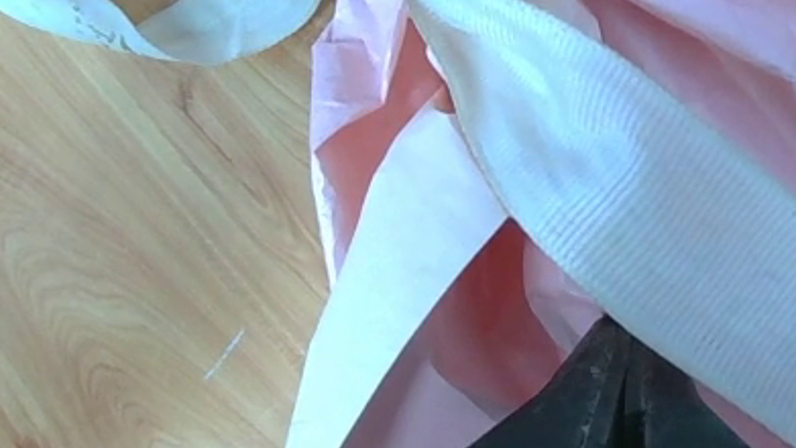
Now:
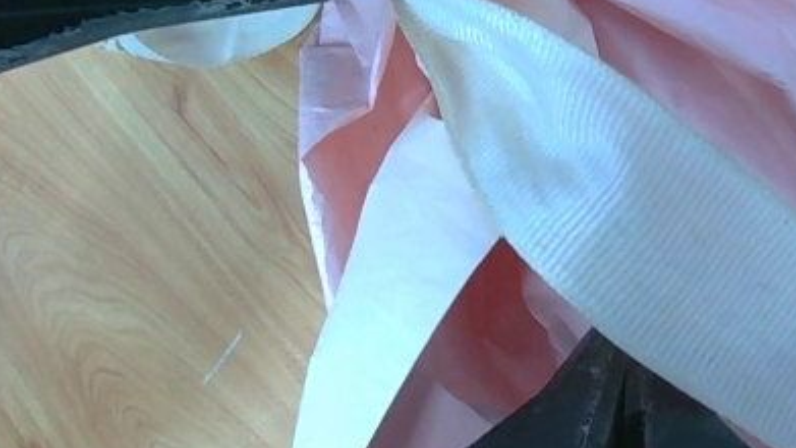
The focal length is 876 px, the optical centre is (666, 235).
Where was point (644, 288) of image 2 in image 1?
[662, 279]
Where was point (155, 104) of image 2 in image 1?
[160, 102]
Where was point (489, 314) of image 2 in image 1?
[494, 308]
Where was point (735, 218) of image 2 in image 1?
[751, 213]
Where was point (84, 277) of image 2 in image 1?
[84, 274]
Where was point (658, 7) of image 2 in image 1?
[672, 7]
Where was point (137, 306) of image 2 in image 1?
[138, 302]
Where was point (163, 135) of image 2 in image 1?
[167, 132]
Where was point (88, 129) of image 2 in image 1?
[90, 125]
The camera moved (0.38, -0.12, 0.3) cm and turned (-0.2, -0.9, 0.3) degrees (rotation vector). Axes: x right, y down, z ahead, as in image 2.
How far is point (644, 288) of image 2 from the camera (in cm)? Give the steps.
Same point in image 1: (662, 279)
Lens distortion: small
Without the rotation = (662, 279) rotated by (0.2, 0.9, -0.3) degrees = (676, 276)
Disparity in x = 676 - 644 = 32 px
Pixels from centre = 676 - 666 = 10 px
Depth = (focal length * move right - pixels from centre * move ahead) / disparity = (876 * 0.38 - 10 * 0.3) / 32 = (332.88 - 3) / 32 = 329.88 / 32 = 10.3 cm
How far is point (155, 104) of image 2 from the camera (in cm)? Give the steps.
Same point in image 1: (160, 102)
Lens distortion: small
Without the rotation = (160, 102) rotated by (0.2, 0.9, -0.3) degrees = (177, 103)
Disparity in x = 177 - 155 = 22 px
Pixels from centre = 177 - 666 = -489 px
Depth = (focal length * move right - pixels from centre * move ahead) / disparity = (876 * 0.38 - (-489) * 0.3) / 22 = (332.88 - (-146.7)) / 22 = 479.58 / 22 = 21.8 cm
